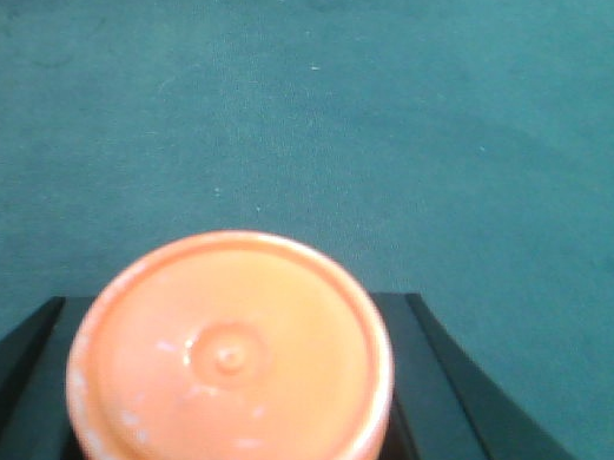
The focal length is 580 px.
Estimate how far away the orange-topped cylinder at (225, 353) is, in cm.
8.4
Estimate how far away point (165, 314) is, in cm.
9.0
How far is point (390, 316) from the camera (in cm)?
10.0
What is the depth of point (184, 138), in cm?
52.3
